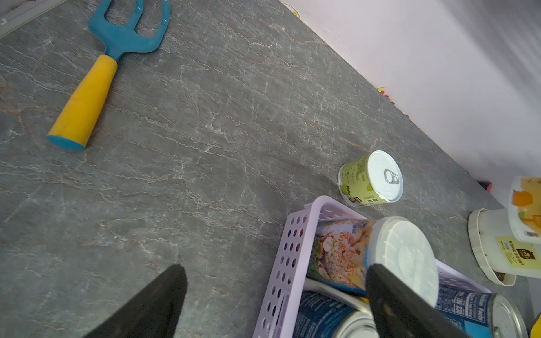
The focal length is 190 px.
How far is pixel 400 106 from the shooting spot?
1.643ft

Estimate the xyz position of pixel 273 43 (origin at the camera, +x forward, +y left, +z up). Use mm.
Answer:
(350, 0, 212)

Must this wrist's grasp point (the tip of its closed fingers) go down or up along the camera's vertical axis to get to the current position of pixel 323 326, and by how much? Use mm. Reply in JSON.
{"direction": "down", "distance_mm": 63}

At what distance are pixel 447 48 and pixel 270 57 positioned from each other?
358 millimetres

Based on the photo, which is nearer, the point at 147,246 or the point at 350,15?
the point at 147,246

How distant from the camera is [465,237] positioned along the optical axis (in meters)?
0.446

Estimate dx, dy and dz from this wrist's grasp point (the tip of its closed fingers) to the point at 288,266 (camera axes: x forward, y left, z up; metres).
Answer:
(0.108, -0.017, -0.049)

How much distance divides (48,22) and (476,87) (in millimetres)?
719

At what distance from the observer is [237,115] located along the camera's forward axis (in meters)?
0.277

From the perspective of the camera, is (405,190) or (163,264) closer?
(163,264)

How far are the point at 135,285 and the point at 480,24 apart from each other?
2.071ft

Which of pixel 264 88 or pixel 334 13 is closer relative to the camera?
pixel 264 88

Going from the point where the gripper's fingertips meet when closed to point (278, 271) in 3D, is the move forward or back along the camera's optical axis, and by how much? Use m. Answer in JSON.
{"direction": "forward", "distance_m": 0.123}

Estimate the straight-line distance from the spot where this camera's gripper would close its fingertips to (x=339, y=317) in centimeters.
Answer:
9.0

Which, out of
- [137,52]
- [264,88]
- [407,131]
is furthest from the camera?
[407,131]

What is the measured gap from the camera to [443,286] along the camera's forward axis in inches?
10.56

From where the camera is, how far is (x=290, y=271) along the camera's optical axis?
0.642 ft

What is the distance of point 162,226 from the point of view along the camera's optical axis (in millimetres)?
203

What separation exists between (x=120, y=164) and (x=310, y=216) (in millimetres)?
205

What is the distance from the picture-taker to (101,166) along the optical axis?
0.639 ft

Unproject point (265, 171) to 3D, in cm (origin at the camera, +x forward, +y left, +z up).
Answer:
(27.2, 1.0, -0.7)

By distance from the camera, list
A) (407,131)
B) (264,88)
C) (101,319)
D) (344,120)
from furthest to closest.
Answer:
(407,131) → (344,120) → (264,88) → (101,319)

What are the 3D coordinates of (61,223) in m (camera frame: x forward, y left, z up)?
(0.171, 0.192, -0.048)

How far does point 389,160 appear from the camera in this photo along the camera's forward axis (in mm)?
300

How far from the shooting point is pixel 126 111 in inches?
8.59

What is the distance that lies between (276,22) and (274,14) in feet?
0.063

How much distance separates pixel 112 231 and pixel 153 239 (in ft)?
0.122
